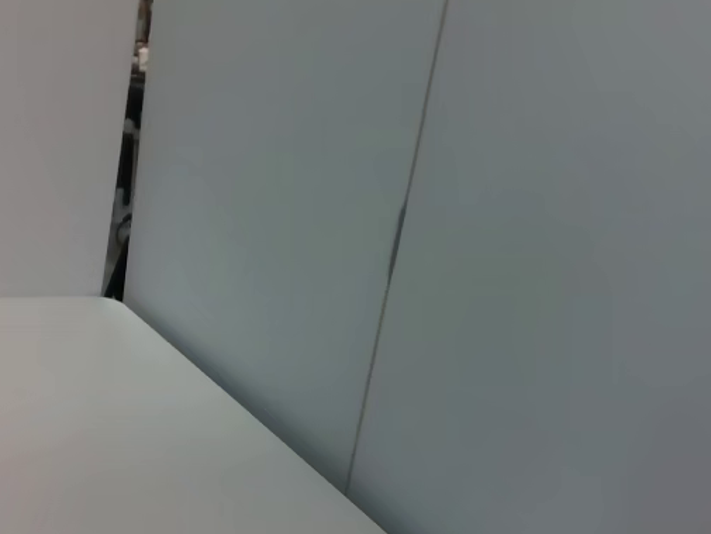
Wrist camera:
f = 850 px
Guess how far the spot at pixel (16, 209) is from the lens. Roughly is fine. The spot at pixel (16, 209) sits about 0.80 m away.
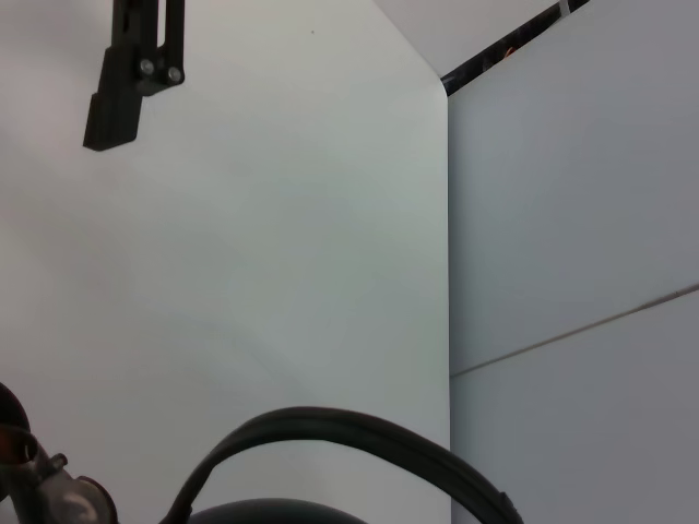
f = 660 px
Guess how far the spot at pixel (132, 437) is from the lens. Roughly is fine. The spot at pixel (132, 437) sits about 0.31 m away.
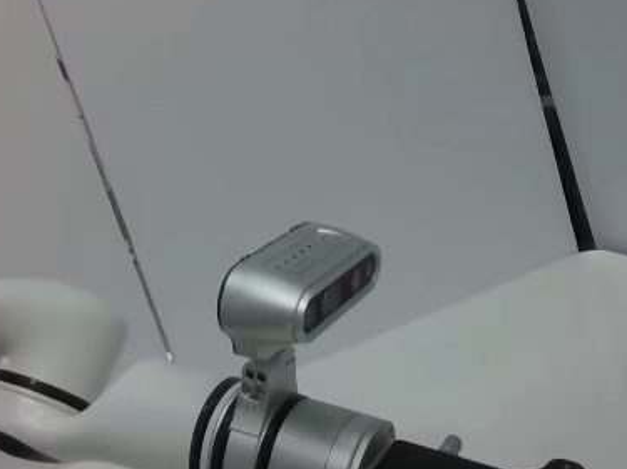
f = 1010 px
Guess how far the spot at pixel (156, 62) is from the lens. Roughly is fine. The spot at pixel (156, 62) sits about 0.83 m away.
